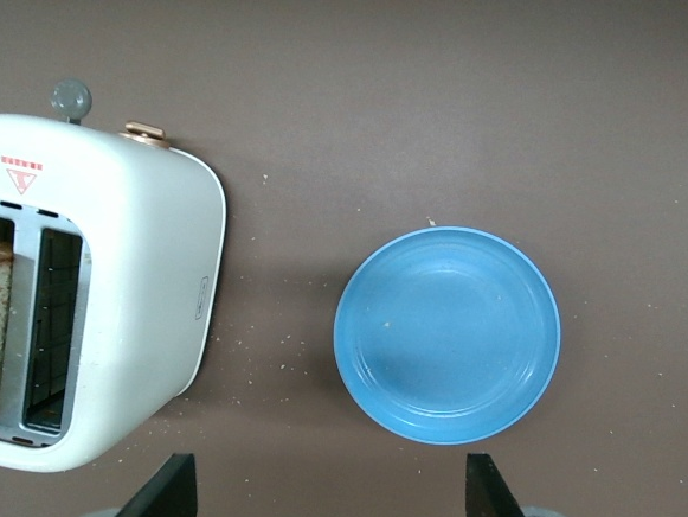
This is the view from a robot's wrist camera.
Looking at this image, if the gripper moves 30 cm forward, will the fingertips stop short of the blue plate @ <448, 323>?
No.
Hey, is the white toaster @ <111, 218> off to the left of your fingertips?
Yes.
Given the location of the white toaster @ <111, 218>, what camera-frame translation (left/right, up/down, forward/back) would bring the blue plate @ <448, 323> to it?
Left by 22 cm, then up by 7 cm, then back by 16 cm.
